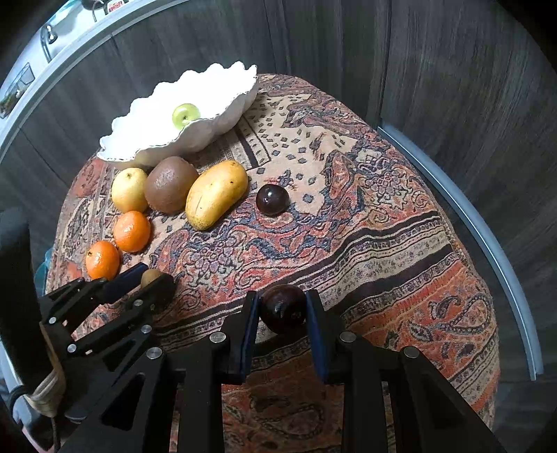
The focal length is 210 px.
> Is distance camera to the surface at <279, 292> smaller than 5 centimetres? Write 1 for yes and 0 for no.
0
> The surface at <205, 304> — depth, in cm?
It's 16.5 centimetres away.
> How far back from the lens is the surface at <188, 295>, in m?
The camera is 0.171 metres from the surface at <188, 295>.
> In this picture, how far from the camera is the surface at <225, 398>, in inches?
Maybe 5.1 inches.
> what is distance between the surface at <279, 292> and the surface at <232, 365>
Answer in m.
It comes to 0.051 metres.
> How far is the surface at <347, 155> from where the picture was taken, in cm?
Close to 22.0 centimetres.
